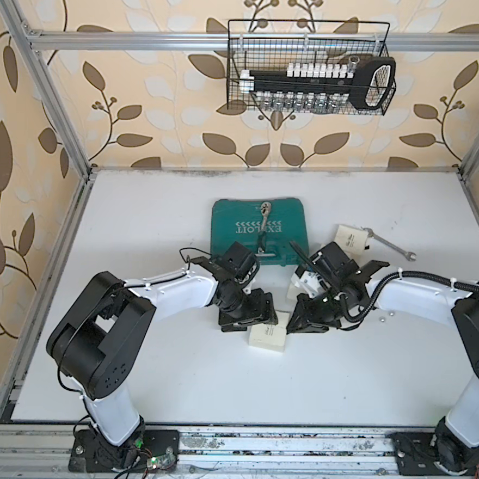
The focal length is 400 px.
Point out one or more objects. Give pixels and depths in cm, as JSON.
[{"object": "silver wrench on case", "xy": [265, 208], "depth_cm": 104.7}, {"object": "silver open-end wrench", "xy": [410, 255], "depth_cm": 102.9}]
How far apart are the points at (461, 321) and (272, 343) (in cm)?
45.6
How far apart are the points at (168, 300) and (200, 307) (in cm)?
11.3
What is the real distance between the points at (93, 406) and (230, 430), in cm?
34.0
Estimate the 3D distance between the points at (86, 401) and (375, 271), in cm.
48.0
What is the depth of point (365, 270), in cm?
69.2
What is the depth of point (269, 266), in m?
1.002
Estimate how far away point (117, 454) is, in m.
0.634
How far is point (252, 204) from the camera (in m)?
1.071
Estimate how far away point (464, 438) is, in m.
0.623
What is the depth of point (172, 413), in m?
0.860
